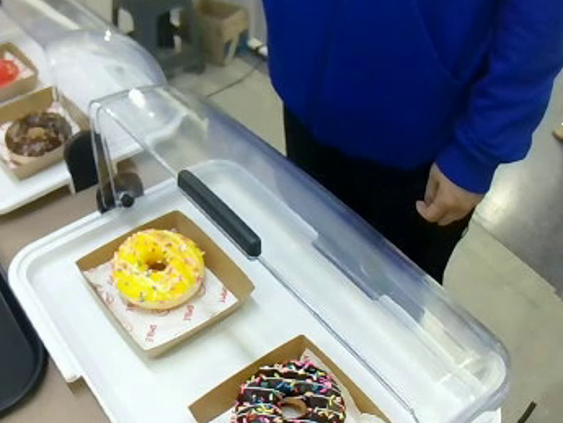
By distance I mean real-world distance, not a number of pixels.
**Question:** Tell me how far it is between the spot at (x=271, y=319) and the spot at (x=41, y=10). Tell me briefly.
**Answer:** About 0.47 meters apart.

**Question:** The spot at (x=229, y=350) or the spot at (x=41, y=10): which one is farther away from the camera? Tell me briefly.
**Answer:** Probably the spot at (x=41, y=10).

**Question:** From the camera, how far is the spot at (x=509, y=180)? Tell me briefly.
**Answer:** Somewhere near 2.16 meters.

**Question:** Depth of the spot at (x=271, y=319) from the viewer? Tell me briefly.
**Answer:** 0.58 meters, roughly.

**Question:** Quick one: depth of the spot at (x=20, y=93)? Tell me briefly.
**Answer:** Approximately 0.84 meters.

